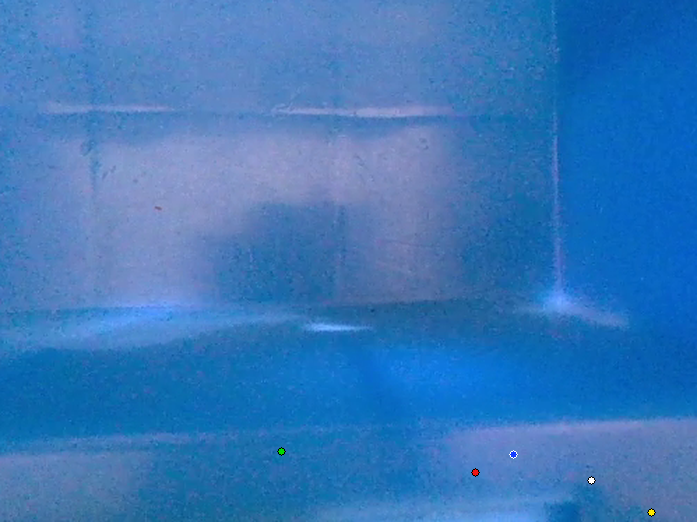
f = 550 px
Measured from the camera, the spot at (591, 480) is 0.05m away.
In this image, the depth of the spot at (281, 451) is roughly 0.05m.
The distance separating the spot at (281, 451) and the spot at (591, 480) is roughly 0.03m.
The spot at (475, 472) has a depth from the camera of 0.05m.
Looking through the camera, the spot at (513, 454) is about 0.05m away.
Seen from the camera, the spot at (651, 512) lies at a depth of 0.05m.
